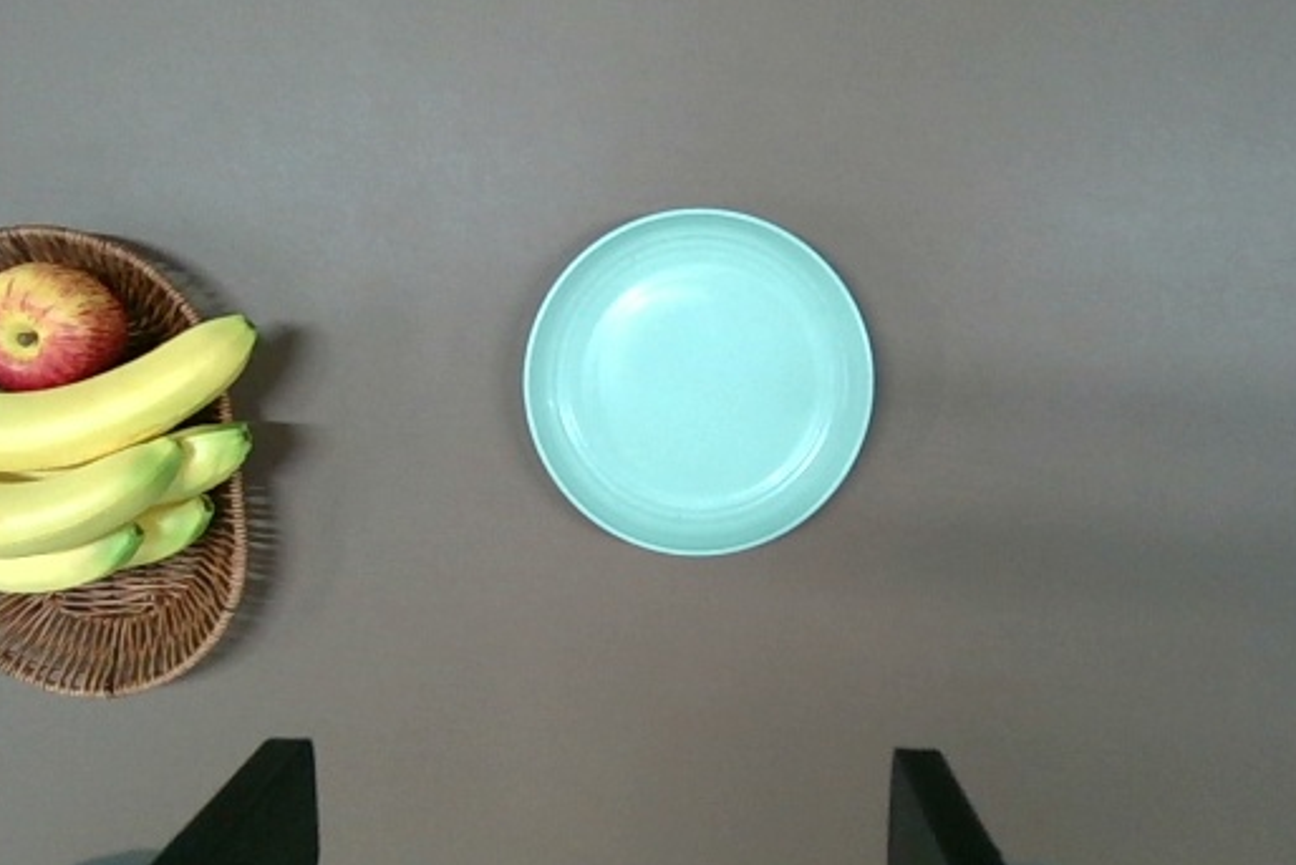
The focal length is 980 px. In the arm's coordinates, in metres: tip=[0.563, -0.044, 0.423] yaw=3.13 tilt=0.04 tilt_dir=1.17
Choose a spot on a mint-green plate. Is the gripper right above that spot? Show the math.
Mint-green plate: at (699, 349)
Where the gripper would land: (661, 449)
Offset right in the picture ≈ 0.023 m
Offset up in the picture ≈ 0.058 m
Picture right, in the arm's axes = (cos(yaw), sin(yaw)) = (cos(3.13), sin(3.13)) = (-1.000, 0.012)
Picture up, in the arm's axes = (-sin(yaw), cos(yaw)) = (-0.012, -1.000)
Move = offset right × picture right + offset up × picture up = 0.023 × (-1.000, 0.012) + 0.058 × (-0.012, -1.000) = (-0.024, -0.058) m
Goal = tip + move = (0.563, -0.044) + (-0.024, -0.058) = (0.539, -0.102) m
Length of the move = √((-0.024)² + (-0.058)²) = 0.063 m
Lined up (within 0.02 m)? 0.063 ≥ 0.02, so no
